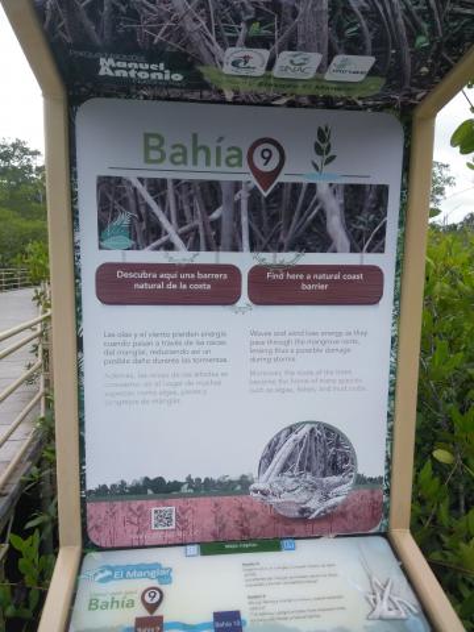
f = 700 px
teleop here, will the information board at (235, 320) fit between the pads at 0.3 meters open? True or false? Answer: false
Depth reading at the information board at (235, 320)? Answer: 1.32 meters
